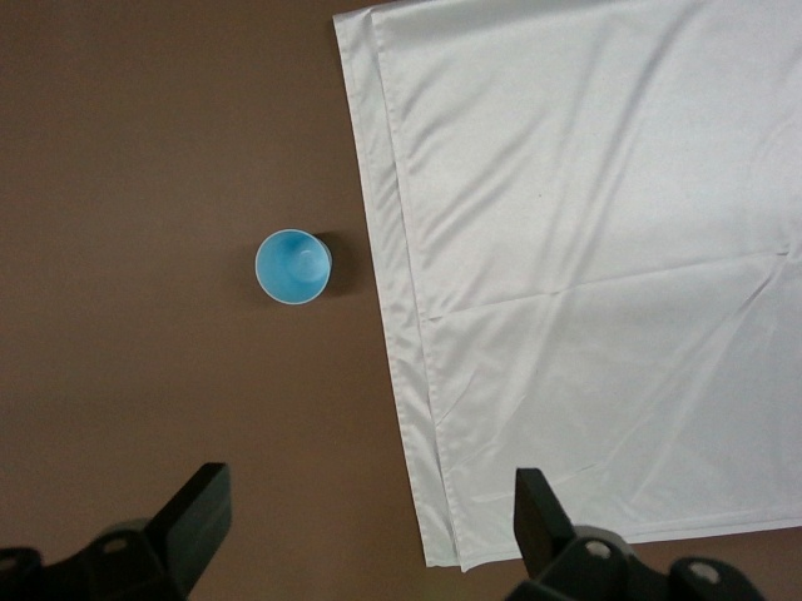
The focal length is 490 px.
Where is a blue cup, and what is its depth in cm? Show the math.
Position in the image: (293, 262)
Edges: (293, 229), (293, 303)
Size in the image = 303 - 229 = 74 px
Actual size ≈ 8.5 cm
Depth = focal length · actual size / size in the image = 490 · 8.5 / 74 = 56.3 cm
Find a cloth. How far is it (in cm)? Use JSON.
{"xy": [580, 172], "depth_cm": 55.7}
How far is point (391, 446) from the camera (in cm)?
61.8
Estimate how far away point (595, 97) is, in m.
0.54
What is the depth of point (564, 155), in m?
0.55
